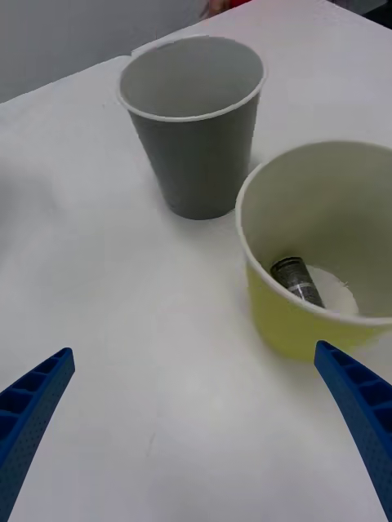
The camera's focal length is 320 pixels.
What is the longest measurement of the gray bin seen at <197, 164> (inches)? 10.5
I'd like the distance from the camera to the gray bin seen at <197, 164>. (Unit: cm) 44.7
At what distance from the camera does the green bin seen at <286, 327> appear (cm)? 32.8
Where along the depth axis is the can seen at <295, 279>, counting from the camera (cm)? 44.0
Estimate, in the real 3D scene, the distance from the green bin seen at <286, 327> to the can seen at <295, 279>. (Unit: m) 0.129
